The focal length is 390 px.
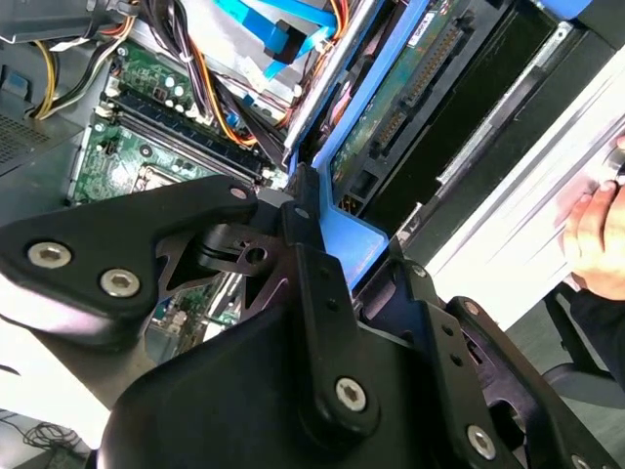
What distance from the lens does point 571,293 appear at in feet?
2.52

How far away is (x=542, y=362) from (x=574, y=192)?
157.3cm

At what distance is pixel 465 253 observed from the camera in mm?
433

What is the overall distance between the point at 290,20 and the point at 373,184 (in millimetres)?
232

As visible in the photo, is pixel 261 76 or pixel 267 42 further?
pixel 261 76

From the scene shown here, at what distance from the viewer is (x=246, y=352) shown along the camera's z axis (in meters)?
0.07

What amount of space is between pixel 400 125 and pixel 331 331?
90 millimetres

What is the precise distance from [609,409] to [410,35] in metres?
2.47

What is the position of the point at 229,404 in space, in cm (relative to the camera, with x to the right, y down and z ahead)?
(-1.3, 2.8, 6.2)

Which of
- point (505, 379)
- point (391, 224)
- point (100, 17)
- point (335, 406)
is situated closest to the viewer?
point (335, 406)

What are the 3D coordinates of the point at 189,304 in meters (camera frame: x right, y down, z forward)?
(-0.139, 0.084, 0.442)

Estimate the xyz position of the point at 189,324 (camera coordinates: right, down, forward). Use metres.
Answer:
(-0.136, 0.105, 0.432)

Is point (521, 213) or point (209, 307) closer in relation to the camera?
point (209, 307)

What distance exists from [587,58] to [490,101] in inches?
2.97

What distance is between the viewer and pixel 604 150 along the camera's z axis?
37.1 cm

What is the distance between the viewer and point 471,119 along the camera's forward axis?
0.447 ft

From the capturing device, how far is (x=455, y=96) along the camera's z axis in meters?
0.13

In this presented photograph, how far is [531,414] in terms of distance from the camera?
93 millimetres

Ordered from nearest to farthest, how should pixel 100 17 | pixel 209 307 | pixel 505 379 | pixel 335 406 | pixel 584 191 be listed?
pixel 335 406, pixel 505 379, pixel 100 17, pixel 209 307, pixel 584 191

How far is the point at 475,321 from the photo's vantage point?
0.377 feet

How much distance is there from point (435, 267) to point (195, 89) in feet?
1.03

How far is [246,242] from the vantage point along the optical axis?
0.11 metres

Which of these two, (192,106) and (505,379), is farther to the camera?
(192,106)
